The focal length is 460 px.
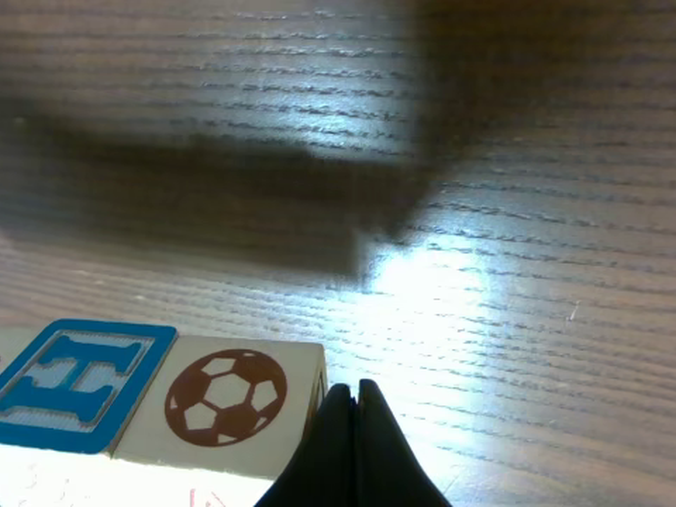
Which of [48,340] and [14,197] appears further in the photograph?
[14,197]

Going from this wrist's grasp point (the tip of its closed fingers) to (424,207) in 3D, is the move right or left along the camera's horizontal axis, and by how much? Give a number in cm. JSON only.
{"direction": "right", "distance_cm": 1.9}

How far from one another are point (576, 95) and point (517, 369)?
0.073m

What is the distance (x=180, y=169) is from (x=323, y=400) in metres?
0.066

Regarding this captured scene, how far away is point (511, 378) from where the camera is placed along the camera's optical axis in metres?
0.125

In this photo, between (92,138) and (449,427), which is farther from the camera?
(449,427)

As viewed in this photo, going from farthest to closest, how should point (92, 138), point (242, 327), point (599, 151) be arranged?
point (242, 327) → point (92, 138) → point (599, 151)

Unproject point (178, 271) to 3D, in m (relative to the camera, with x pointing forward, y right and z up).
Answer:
(0.132, -0.046, -0.005)

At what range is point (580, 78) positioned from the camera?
0.081 metres

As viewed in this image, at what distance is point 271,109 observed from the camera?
3.86 inches

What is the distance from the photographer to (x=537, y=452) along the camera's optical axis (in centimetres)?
14.0

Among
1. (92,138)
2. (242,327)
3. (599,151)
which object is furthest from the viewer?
(242,327)

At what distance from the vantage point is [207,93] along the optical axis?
9.9cm

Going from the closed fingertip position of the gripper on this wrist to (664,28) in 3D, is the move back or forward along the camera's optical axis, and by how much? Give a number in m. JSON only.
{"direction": "back", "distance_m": 0.021}

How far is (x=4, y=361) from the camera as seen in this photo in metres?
0.099

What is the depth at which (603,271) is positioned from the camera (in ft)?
0.332

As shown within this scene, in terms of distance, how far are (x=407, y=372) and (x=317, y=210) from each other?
0.057 metres

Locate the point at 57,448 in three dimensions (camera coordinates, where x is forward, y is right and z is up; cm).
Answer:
(8.0, -4.9, -3.4)

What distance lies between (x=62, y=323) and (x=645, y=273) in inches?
5.20

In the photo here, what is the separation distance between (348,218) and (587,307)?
0.198 ft

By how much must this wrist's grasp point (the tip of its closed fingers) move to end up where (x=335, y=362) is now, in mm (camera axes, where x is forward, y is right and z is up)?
(43, -1, 2)

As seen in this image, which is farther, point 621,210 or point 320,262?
point 320,262

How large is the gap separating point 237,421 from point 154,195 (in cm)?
6.6

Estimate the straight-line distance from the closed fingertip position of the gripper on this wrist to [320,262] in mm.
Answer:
40

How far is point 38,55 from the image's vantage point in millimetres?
104

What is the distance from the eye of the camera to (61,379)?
3.64 inches

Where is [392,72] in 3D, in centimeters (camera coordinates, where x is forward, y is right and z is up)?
(8.8, 1.1, 3.5)
